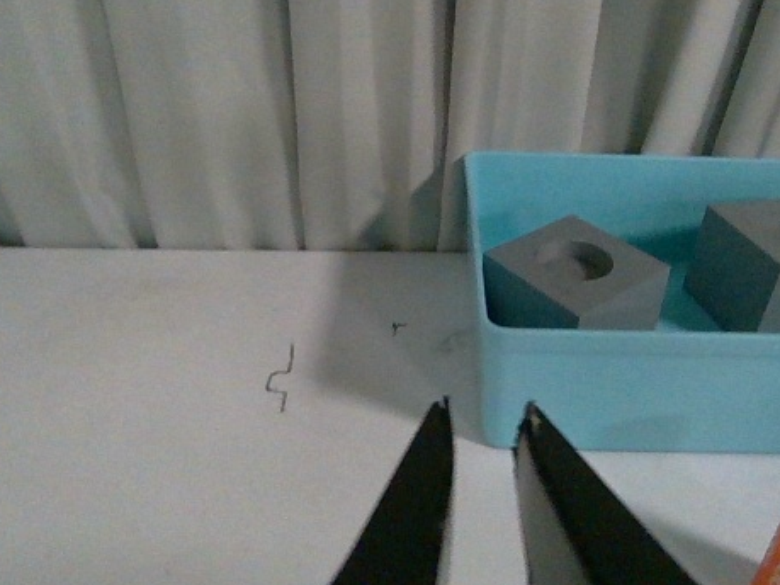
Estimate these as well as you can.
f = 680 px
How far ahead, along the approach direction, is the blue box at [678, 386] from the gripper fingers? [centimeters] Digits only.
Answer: 22.7
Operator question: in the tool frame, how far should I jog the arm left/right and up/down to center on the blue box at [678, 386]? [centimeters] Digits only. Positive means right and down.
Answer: (+14.8, +18.8)
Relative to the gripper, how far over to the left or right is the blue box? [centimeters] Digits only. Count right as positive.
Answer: +14.8
